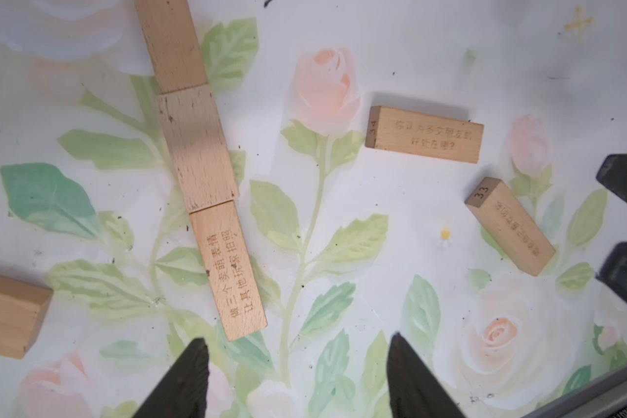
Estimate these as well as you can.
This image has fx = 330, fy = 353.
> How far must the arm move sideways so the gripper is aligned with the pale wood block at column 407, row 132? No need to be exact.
right by 7 cm
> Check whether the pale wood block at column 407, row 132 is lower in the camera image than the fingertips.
no
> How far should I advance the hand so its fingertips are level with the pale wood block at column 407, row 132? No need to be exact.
approx. 13 cm
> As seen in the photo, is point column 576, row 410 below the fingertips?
yes
